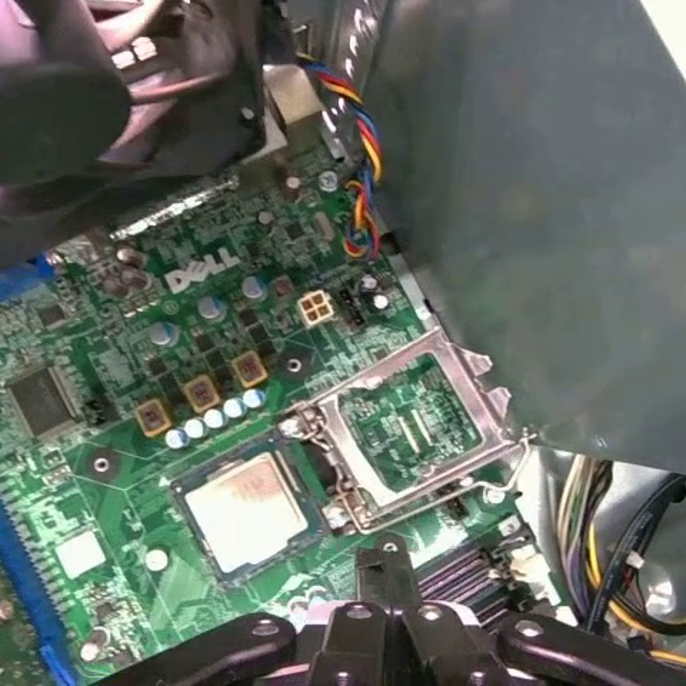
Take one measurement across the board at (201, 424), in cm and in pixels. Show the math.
Actual size ~ 16.5 cm
Edges: (11, 514), (430, 318)
Size in the image = sqrt((430 - 11)**2 + (514 - 318)**2) = 463 px
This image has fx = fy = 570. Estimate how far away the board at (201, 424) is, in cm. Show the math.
Depth = focal length * actual size / size in the image = 570 * 16.5 / 463 = 20.3 cm
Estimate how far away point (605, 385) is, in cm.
13.2
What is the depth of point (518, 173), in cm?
12.3
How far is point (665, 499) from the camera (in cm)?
22.3
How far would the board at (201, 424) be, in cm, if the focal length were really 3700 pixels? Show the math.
Depth = focal length * actual size / size in the image = 3700 * 16.5 / 463 = 131.9 cm
